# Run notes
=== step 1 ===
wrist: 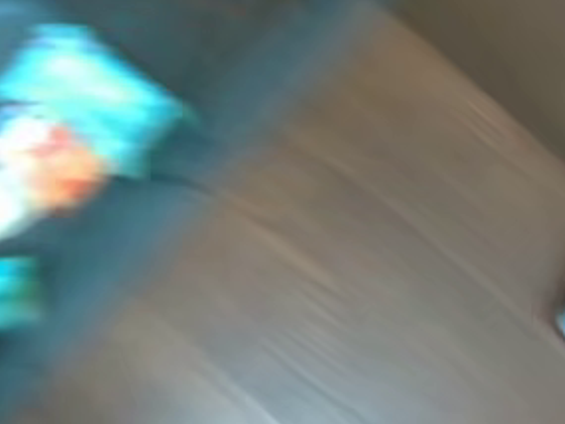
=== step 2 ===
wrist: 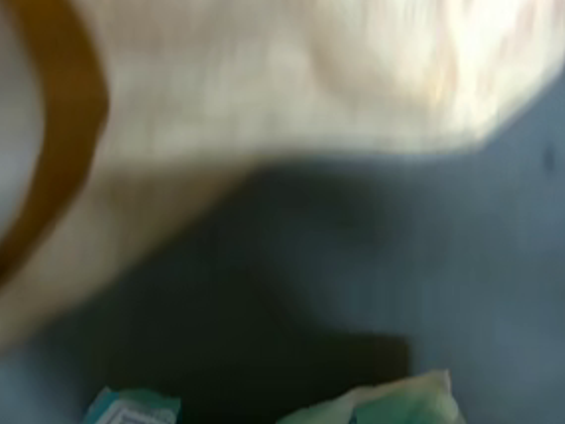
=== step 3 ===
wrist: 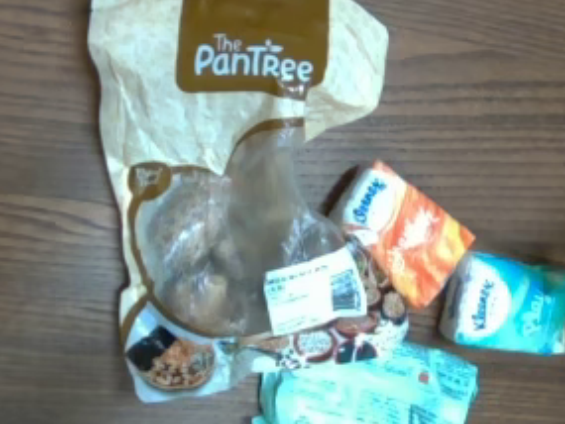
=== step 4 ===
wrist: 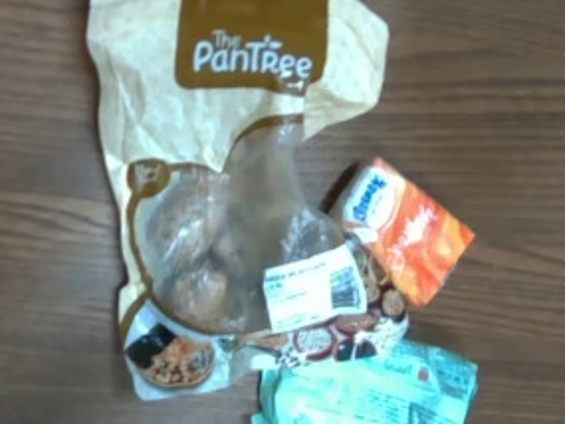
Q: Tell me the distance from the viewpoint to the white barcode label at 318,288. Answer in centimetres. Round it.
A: 31
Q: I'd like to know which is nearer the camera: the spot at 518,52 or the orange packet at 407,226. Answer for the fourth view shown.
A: orange packet at 407,226
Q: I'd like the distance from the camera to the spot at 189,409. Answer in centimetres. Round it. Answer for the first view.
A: 48
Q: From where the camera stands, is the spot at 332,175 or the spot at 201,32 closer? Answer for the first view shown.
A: spot at 201,32
